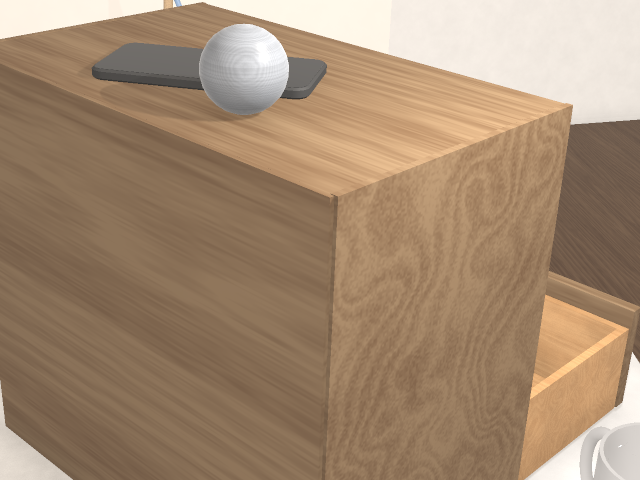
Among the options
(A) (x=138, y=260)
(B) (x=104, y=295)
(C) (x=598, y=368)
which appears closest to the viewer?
(A) (x=138, y=260)

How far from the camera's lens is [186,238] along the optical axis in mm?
659

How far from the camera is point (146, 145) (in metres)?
0.659

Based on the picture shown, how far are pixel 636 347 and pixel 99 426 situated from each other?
1978 mm

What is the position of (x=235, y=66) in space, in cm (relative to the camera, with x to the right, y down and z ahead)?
(-5.2, -10.6, 63.6)

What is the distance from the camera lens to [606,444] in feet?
2.561

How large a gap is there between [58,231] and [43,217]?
2.0cm

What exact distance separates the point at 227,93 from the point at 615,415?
0.549 m

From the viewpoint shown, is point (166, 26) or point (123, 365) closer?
point (123, 365)

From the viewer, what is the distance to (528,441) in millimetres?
870

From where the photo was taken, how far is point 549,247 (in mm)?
759

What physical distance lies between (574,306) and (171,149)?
0.496m

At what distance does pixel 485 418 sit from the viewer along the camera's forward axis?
0.773 m

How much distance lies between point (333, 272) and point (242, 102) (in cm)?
13.8

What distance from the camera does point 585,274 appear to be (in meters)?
2.892

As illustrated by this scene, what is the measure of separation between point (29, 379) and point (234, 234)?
343 millimetres

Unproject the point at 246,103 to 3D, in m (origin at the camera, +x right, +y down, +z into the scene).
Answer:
(-0.046, -0.085, 0.648)

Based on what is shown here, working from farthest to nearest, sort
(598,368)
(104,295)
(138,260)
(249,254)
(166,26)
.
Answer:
(598,368), (166,26), (104,295), (138,260), (249,254)

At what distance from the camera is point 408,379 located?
672mm

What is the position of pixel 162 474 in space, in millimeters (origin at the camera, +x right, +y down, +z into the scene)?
(-117, 174, 768)

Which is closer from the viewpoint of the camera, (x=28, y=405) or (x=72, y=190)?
(x=72, y=190)

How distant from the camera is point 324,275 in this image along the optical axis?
577mm
